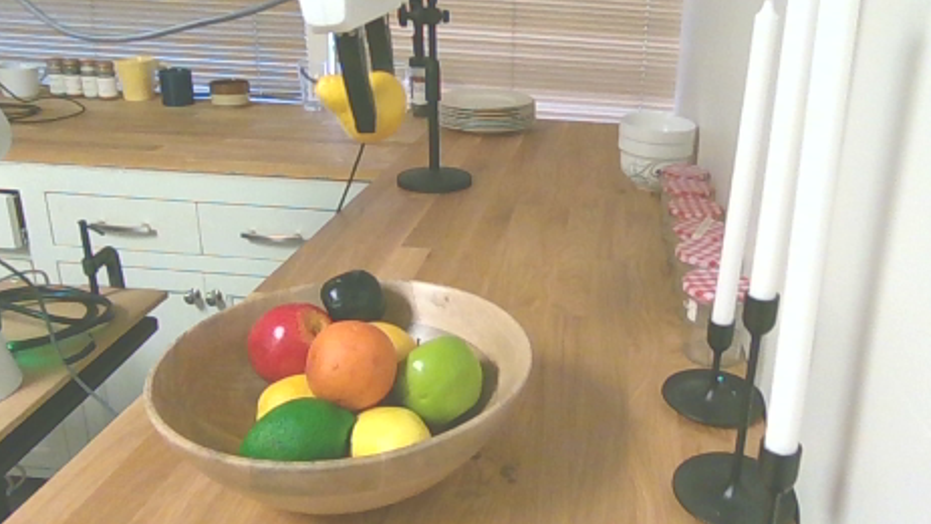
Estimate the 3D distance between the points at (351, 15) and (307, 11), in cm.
3.7
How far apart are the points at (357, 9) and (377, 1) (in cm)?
6.1
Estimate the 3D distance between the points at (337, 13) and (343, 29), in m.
0.049
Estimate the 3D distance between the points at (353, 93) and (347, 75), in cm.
1.8
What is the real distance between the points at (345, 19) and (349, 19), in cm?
0.9
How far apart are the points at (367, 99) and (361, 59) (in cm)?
3.9
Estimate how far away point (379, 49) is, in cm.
78.1
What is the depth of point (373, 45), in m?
0.780
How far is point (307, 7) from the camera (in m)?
0.641
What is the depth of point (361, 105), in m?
0.727
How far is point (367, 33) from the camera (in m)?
0.776
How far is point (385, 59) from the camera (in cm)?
78.4
